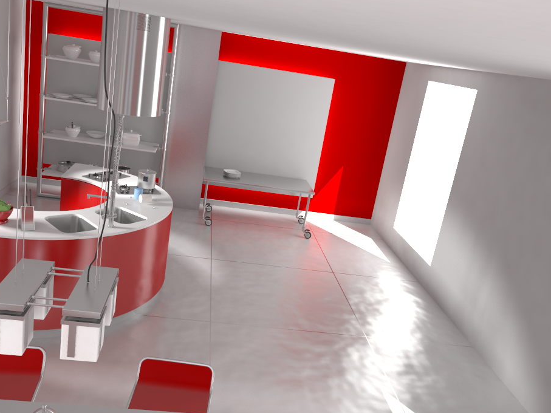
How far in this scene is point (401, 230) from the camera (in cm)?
777

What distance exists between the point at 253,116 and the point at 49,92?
2867 mm

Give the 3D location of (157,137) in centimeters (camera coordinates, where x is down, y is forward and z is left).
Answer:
(-100, 778, 172)

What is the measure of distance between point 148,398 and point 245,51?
611 centimetres

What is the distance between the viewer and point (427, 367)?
4.84 metres

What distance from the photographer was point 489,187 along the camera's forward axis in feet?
17.8

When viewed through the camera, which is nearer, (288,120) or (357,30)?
(357,30)

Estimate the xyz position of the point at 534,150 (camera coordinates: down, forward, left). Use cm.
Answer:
(-49, 480, -228)

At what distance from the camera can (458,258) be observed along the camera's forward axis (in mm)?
5873

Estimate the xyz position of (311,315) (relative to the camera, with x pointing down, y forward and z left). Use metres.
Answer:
(1.10, 5.43, -0.37)

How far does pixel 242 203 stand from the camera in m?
8.52

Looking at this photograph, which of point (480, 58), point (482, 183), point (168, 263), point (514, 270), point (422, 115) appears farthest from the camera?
point (422, 115)

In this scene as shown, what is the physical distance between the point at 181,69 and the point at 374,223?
3.80 meters

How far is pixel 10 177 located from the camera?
7.54m

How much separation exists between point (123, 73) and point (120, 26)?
0.42 metres

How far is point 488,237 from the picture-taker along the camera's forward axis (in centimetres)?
535

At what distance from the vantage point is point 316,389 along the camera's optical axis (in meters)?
4.24

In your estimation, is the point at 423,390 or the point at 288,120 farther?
the point at 288,120

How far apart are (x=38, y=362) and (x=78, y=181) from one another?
3.21 m

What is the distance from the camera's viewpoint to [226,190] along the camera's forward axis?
8438 mm

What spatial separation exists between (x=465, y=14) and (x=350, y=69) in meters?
7.28

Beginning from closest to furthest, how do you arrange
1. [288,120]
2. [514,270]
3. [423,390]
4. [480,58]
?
[480,58] → [423,390] → [514,270] → [288,120]

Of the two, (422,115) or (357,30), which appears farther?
(422,115)
